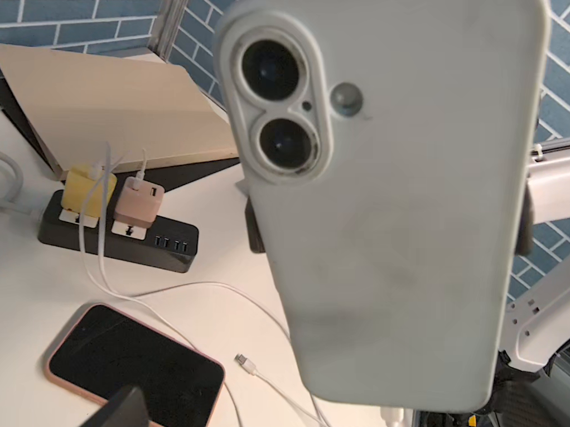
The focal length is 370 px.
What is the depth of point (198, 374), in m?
0.372
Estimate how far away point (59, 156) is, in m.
0.445
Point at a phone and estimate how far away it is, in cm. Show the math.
Pixel: (387, 190)
Endpoints: (253, 210), (525, 177)
Apparent size = sqrt((525 - 253)^2 + (210 - 177)^2) = 274 px
Actual size ≈ 7.6 cm
Distance = focal length * actual size / apparent size = 370 * 7.6 / 274 = 10.3 cm
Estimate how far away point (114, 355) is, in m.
0.345
